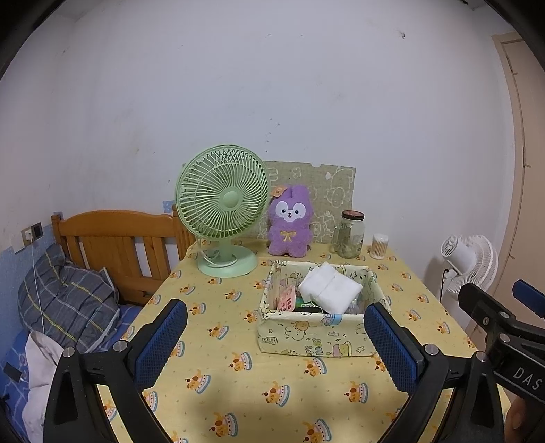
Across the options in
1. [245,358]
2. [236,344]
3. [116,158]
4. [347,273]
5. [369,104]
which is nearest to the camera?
[245,358]

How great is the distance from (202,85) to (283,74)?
0.928ft

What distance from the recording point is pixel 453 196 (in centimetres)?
68.7

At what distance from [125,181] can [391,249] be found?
1078 millimetres

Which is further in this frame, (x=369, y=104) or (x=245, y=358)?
(x=369, y=104)

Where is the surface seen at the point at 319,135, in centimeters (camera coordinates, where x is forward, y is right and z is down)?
(66.1, 15.5, -29.0)

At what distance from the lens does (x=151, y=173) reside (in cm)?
70.2

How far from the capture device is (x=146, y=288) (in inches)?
31.86

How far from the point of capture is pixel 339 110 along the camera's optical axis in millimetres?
632

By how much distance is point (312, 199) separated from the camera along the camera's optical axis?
0.723 metres

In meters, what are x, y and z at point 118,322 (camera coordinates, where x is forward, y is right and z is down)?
(0.653, -0.660, 0.410)

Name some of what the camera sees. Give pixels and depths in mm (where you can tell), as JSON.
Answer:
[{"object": "table", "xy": [237, 396], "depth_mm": 220}, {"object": "wooden headboard", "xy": [112, 236], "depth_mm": 749}, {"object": "patterned green board", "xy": [334, 195], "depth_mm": 717}, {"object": "printed fabric storage box", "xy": [316, 337], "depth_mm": 276}, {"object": "grey plaid pillow", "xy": [67, 299]}, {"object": "folded white cloth", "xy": [329, 288], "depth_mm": 338}]

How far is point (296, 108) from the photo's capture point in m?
0.636

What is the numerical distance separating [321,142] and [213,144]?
1.177 feet

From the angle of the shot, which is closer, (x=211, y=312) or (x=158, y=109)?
(x=211, y=312)

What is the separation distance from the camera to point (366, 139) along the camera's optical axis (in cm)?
65.6

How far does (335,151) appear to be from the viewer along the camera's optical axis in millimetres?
674

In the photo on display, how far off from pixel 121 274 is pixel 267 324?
891 mm
